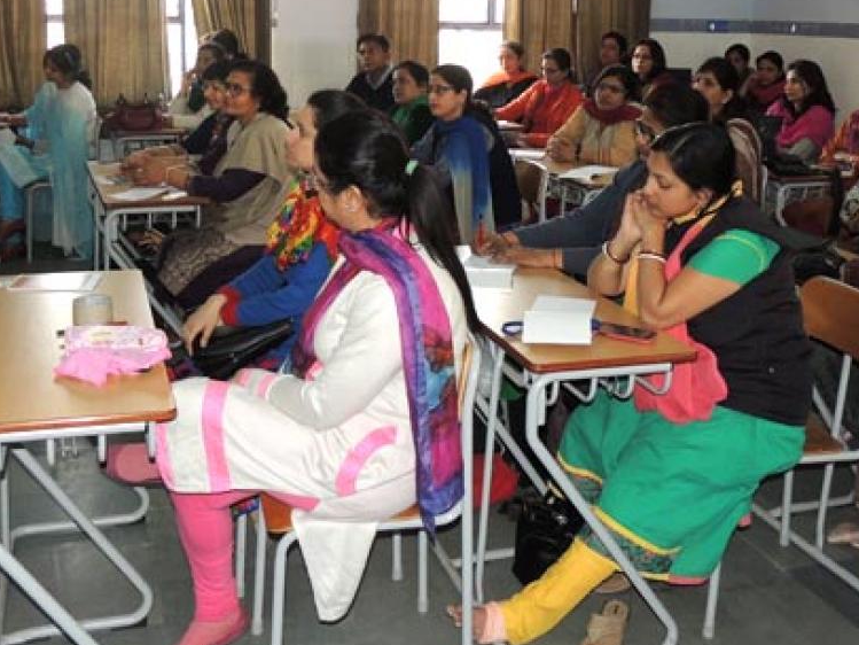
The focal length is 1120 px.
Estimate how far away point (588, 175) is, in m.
5.39
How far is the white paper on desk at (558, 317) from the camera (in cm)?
240.8
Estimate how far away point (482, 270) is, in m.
2.91
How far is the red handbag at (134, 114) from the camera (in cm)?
650.8
